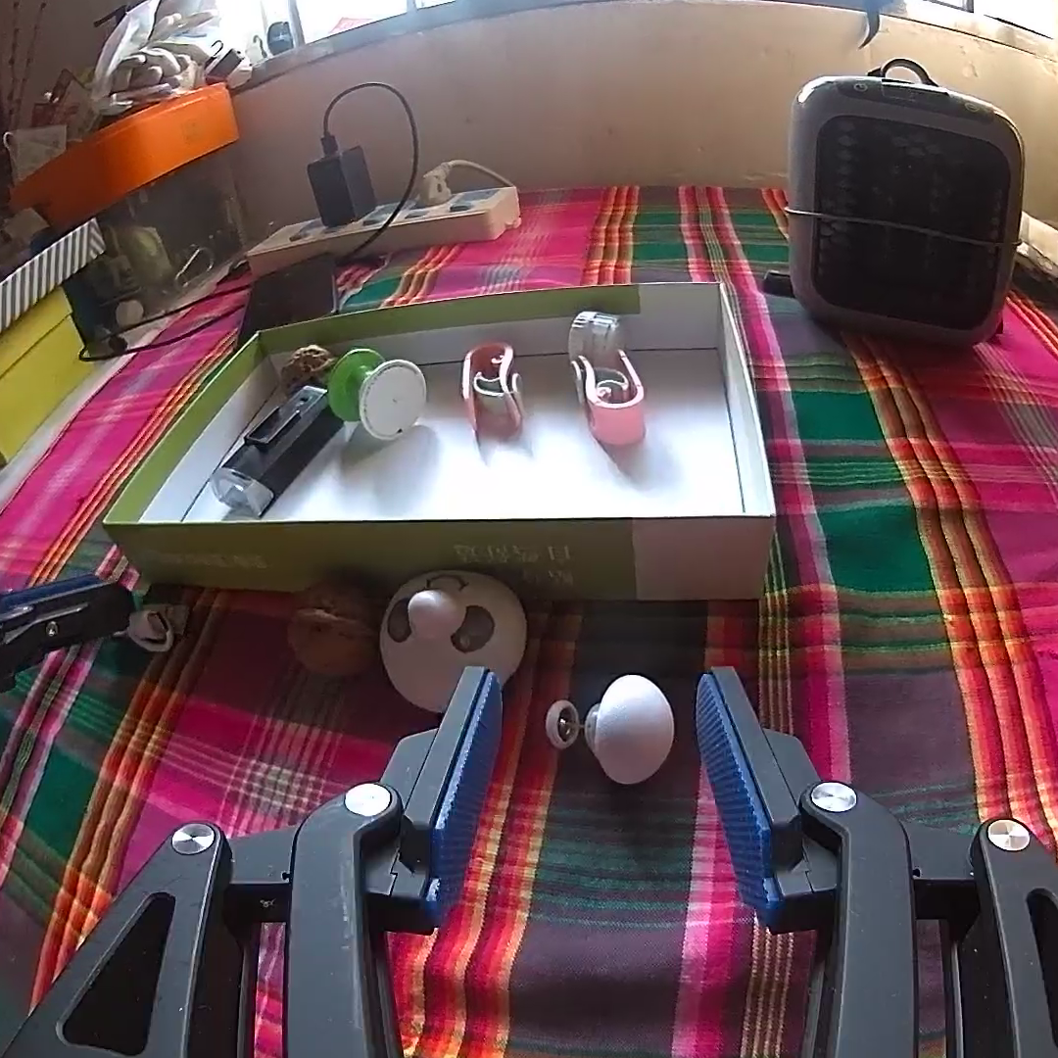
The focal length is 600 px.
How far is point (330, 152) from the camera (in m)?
0.41
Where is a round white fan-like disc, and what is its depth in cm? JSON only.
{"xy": [452, 635], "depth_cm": 15.3}
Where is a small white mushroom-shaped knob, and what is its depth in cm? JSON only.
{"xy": [633, 728], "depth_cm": 12.8}
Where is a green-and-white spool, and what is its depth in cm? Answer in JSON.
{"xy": [378, 390], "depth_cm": 22.8}
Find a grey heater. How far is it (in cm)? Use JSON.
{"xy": [907, 204], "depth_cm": 21.9}
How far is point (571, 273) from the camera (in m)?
0.35
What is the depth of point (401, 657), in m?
0.16
